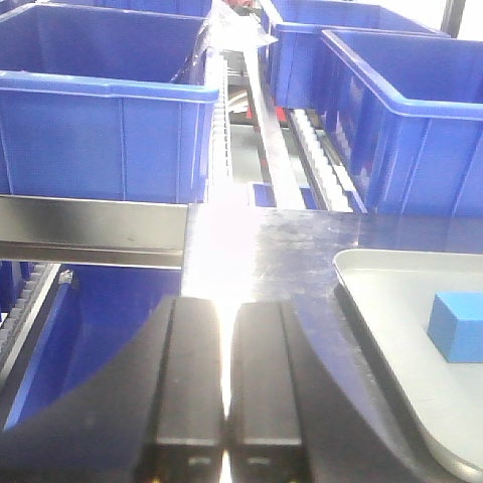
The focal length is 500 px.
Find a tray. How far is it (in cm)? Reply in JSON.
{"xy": [386, 277], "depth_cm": 45.4}
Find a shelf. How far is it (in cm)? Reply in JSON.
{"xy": [45, 227], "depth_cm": 61.4}
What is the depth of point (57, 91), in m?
0.515
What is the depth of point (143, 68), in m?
0.950
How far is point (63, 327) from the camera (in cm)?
105.3
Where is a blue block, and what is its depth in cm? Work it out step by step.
Position in the image: (467, 324)
Edges: (466, 362), (469, 292)
Size in pixels = √((469 − 466)² + (362 − 292)²) = 70 px
True size ≈ 4.8 cm
Distance from the camera = focal length × true size / size in pixels = 500 × 4.8 / 70 = 34.3 cm
